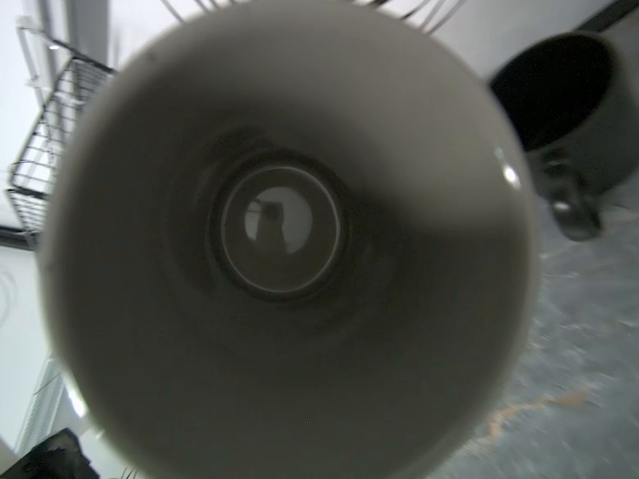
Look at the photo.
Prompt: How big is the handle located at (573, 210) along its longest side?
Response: 5.9 centimeters

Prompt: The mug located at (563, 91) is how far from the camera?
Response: 21.7 centimeters

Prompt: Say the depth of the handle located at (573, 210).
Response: 17.4 centimeters

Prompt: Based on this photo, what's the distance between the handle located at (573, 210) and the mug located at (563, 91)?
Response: 10.6 centimeters

